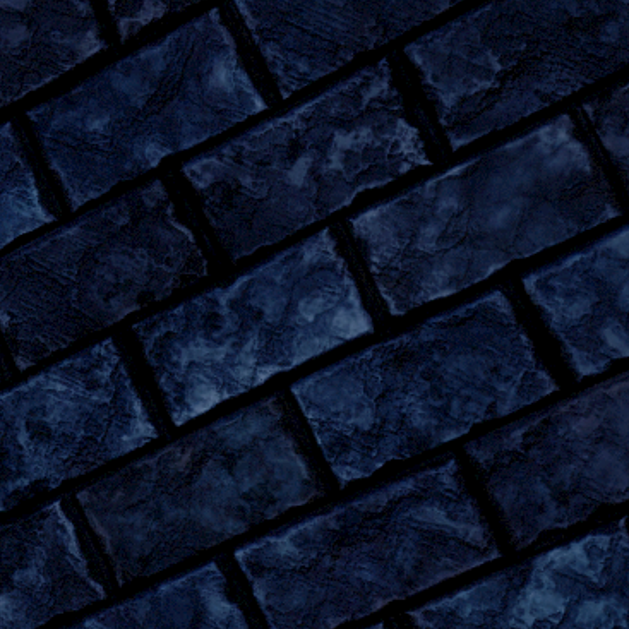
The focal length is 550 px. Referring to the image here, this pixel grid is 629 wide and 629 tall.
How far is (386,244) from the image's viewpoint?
81 cm

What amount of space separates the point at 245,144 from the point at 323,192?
0.14 m

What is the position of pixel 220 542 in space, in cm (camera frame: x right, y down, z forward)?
(-15, 35, 86)

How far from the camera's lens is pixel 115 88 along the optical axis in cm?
81

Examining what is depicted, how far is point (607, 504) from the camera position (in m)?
0.83

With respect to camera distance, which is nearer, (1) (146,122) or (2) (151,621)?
(1) (146,122)

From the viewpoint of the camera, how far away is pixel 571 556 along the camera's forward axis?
83 cm

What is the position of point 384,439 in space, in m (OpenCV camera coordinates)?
(0.10, 0.18, 0.83)

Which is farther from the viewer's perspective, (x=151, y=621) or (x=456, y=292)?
(x=151, y=621)

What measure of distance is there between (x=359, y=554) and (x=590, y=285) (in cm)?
52

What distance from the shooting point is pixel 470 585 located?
0.85m

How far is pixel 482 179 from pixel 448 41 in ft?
0.68

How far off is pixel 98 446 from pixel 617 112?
916 mm

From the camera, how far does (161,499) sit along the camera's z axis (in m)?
0.86

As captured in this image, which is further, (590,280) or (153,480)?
(153,480)

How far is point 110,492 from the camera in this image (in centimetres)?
86

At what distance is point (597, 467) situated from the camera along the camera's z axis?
822 millimetres

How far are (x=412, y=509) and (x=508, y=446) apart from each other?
17 cm

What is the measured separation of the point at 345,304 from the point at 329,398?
143mm

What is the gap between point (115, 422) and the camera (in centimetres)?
85

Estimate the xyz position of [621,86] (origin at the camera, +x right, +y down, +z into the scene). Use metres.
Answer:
(0.43, -0.33, 0.78)
